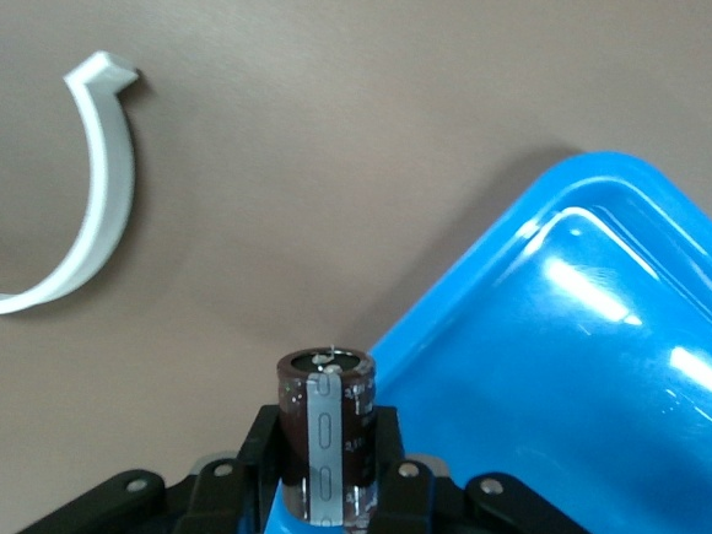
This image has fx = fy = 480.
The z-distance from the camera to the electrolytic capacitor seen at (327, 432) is 133 mm.
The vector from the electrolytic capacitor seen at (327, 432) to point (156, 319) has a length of 176 mm.
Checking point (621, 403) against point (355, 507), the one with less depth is point (355, 507).
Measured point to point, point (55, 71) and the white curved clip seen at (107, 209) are 87 mm apart.
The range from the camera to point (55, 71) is 261 mm.
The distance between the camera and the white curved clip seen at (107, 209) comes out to 245 mm.
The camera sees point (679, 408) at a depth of 244 mm.
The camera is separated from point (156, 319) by 272 mm.
